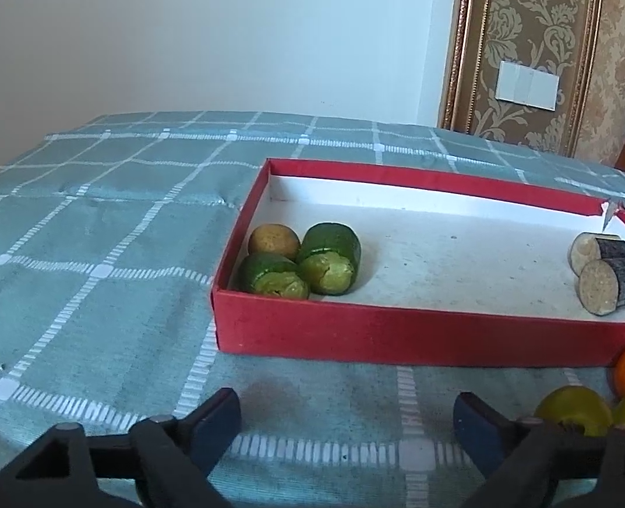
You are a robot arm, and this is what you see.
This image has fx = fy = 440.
Which one is less deep in the scene, point (133,176) or point (490,28)? Answer: Point (133,176).
Which one is less deep in the scene, point (295,272) or point (10,172)? Answer: Point (295,272).
Give me the range from the camera to point (69,248). Answer: 264 mm.
Distance of point (498,244) from the lens? Answer: 298 mm.
